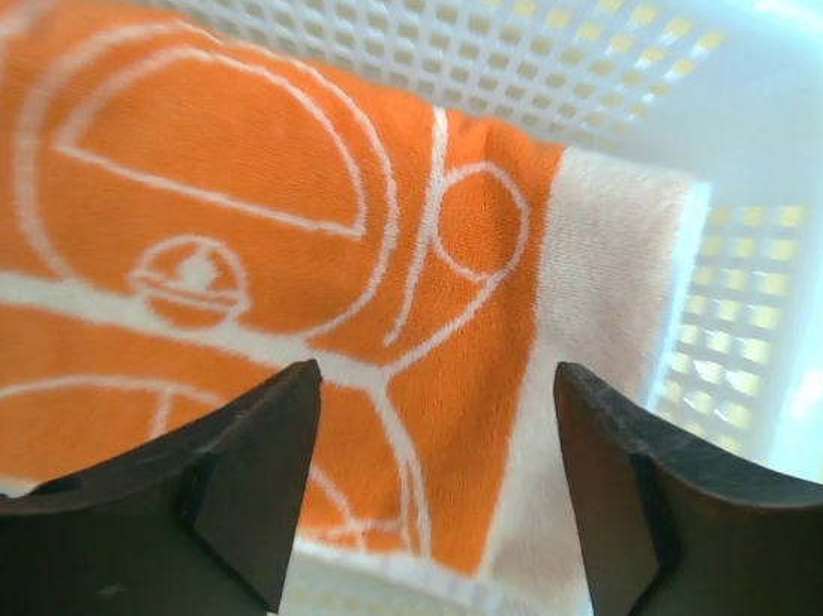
how far left-right is the basket seen at <756, 242> relative to the hand
Answer in a sentence.
With respect to the gripper tips, the lateral displacement of the basket seen at <756, 242> is 9.7 cm to the right.
Should you shift left or right to be lined up with the orange towel seen at <278, 287>? Answer in a sentence.
In the photo, the orange towel seen at <278, 287> is found to the left of the gripper.
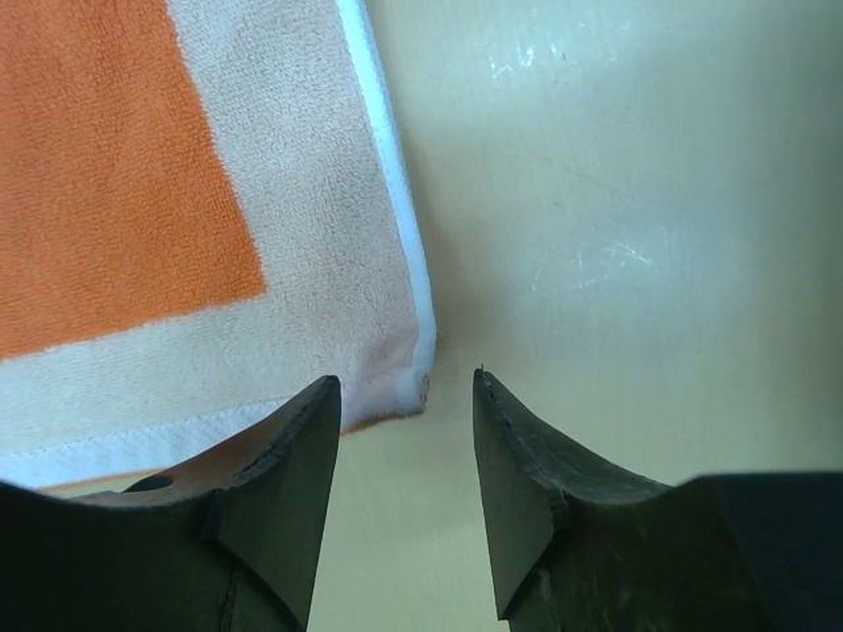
how far left-right is the orange towel seen at <119, 170> relative to the hand
Answer in a sentence.
With respect to the gripper tips, the lateral displacement of the orange towel seen at <119, 170> is 8.7 cm to the left.
